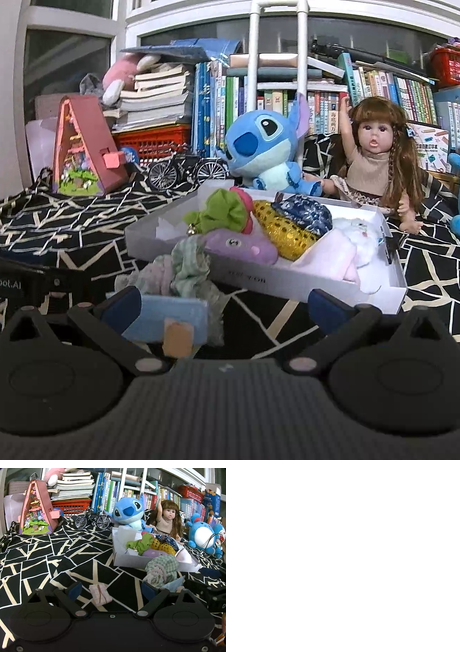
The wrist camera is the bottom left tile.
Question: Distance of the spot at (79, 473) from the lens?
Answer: It's about 40 cm away.

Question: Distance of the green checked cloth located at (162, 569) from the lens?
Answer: It's about 20 cm away.

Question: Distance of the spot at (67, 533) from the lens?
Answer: It's about 40 cm away.

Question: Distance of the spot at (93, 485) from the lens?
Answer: It's about 41 cm away.

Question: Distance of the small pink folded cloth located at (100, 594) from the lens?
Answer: It's about 16 cm away.

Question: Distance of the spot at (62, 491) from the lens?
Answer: It's about 41 cm away.

